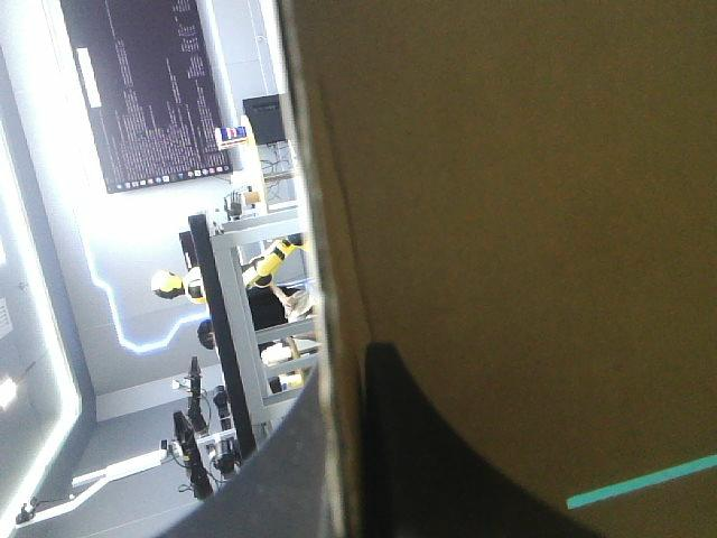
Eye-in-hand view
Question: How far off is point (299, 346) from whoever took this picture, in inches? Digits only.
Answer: 131.9

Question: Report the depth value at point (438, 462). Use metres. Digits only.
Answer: 0.074

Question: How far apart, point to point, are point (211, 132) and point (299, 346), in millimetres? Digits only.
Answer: 2366

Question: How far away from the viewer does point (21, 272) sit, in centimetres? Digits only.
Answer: 417.3

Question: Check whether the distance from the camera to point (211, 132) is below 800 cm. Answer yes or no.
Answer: Yes.

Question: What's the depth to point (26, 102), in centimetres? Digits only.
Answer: 442.9

